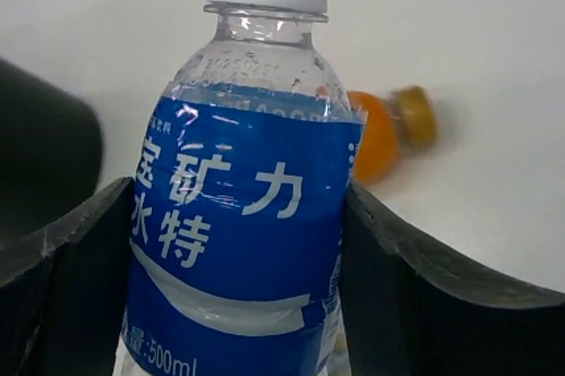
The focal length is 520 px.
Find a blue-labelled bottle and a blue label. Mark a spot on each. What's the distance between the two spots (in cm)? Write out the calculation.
Blue-labelled bottle: at (248, 147), depth: about 11.3 cm
Blue label: at (231, 318), depth: about 11.8 cm
Difference in the image plane: about 3.9 cm
Depth difference = 11.8 - 11.3 = 0.5 cm
Total distance = sqrt(difference in the image plane^2 + depth difference^2) = sqrt(3.9^2 + 0.5^2) = 3.9 cm
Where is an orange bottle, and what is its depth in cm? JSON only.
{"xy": [401, 120], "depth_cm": 32.6}
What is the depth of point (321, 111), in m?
0.12
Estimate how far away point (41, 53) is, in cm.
65.4
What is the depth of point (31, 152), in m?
0.43
